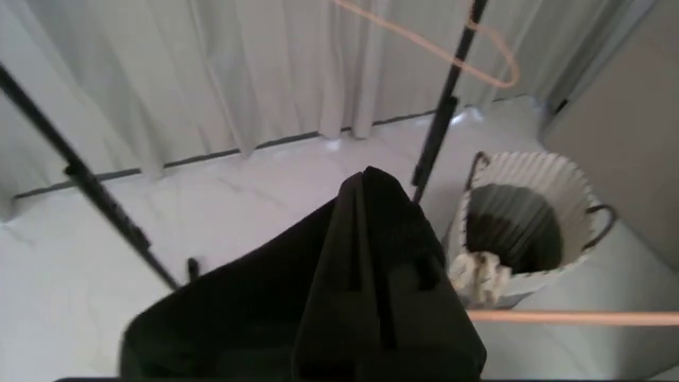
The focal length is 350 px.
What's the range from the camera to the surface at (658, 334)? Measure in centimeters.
119.1

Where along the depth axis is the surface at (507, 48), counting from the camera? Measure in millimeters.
1555

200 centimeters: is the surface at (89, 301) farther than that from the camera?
no

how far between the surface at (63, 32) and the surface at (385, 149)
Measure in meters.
1.258

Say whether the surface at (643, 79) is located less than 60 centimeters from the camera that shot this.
no

